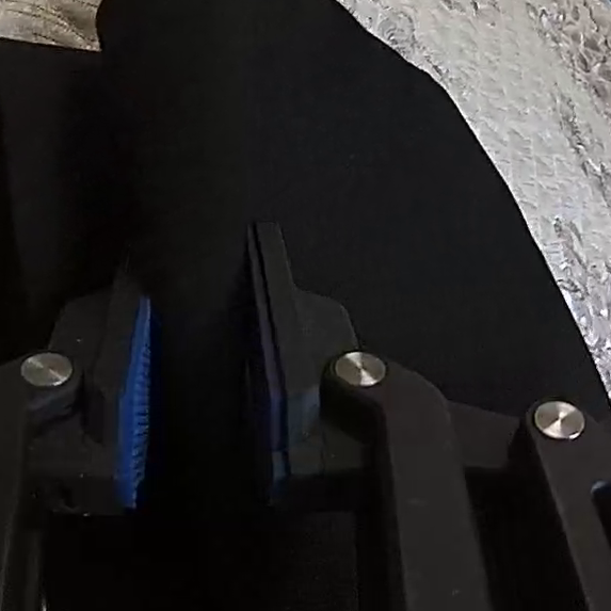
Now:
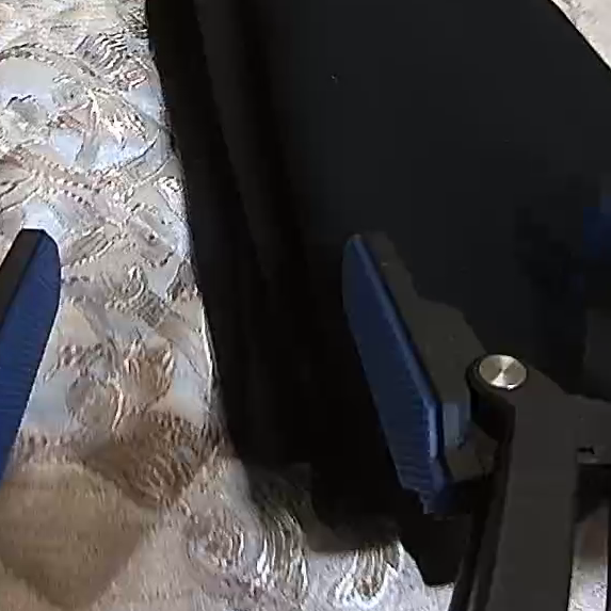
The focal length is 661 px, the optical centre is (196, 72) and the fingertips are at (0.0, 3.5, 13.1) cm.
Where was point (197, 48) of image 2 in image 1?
[4, 218]
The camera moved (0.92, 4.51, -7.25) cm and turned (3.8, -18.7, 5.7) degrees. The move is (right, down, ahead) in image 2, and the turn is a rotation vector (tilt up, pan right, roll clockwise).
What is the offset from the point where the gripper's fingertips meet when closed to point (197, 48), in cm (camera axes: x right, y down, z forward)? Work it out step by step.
Same point in image 1: (4, 218)
Lens distortion: small
With the camera's turn undone = (4, 218) rotated by (-3.8, 18.7, -5.7) degrees = (240, 266)
Parallax in y = 266 - 48 = 218 px
Pixels from centre = 266 - 72 = 194 px
Depth = (focal length * move down - pixels from centre * move ahead) / parallax = (661 * 4.51 - 194 * (-7.25)) / 218 = (2981.11 - (-1406.5)) / 218 = 4387.61 / 218 = 20.1 cm
Right of the camera = (x - centre x) * depth / focal length = (197 - 196) * 20.1 / 661 = 0.0 cm
Down from the camera = (y - centre y) * depth / focal length = (48 - 72) * 20.1 / 661 = -0.7 cm
From the fingertips = (right, down, depth) - fingertips = (0.0, -0.7, 20.1) - (0.0, 3.5, 13.1) = (0.0, -4.2, 7.0) cm
Would closing now pinch that exact spot? no
